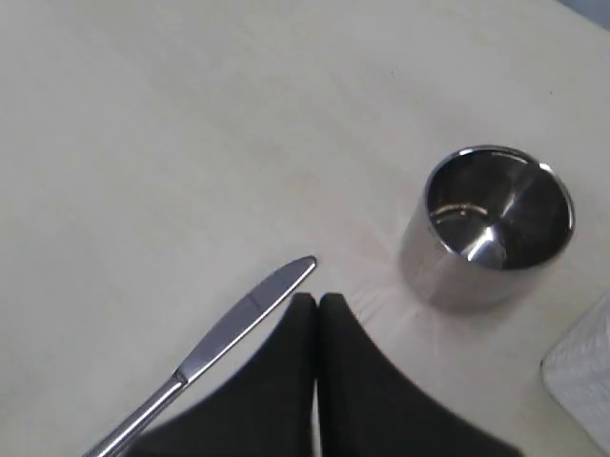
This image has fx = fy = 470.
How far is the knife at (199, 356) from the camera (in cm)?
25.5
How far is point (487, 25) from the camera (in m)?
0.373
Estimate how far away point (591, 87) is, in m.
0.345
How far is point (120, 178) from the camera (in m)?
0.314
